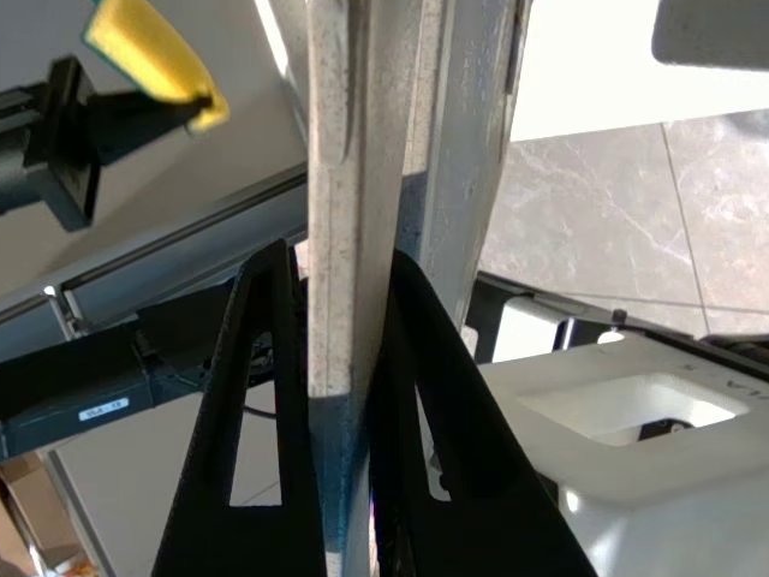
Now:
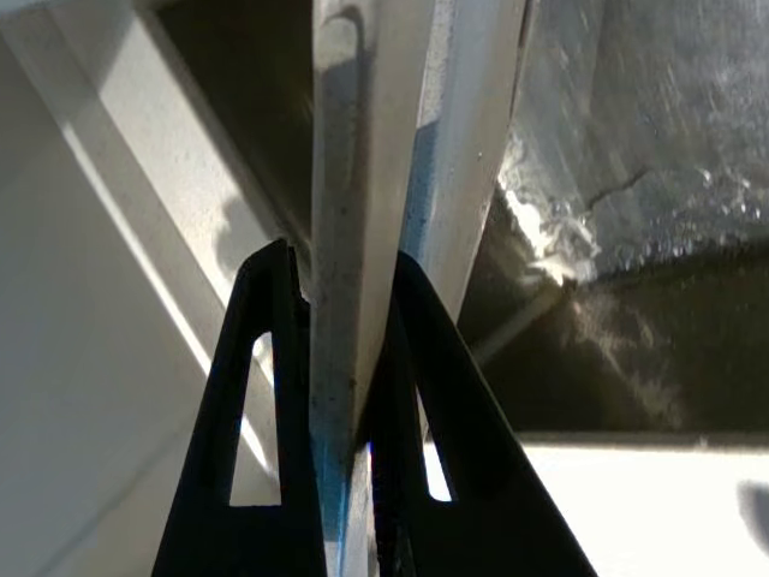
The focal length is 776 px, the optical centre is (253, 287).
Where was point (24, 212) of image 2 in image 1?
out of view
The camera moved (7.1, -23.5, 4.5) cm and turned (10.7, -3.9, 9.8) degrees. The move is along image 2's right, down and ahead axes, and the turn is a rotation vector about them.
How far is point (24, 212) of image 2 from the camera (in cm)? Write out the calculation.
Same point in image 1: out of view, so can't triangulate
Estimated depth ~ 71.2 cm
